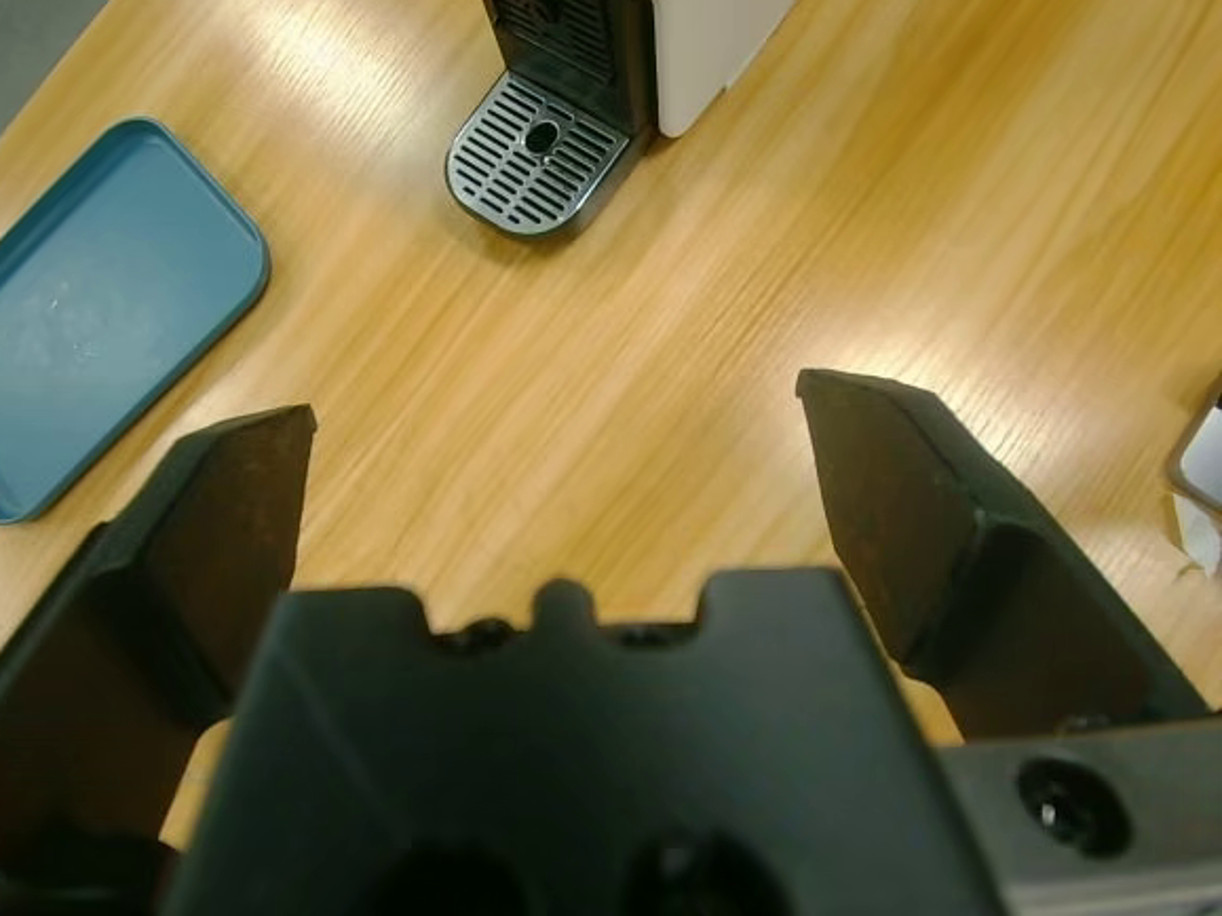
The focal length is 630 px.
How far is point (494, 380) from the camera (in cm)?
33.3
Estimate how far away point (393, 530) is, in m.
0.33
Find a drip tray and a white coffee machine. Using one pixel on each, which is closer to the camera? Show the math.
Drip tray: pixel (530, 157), depth ≈ 32.4 cm
White coffee machine: pixel (627, 9), depth ≈ 24.3 cm
Compare the depths: 24.3 < 32.4
Closer: white coffee machine
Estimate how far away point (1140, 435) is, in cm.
27.4
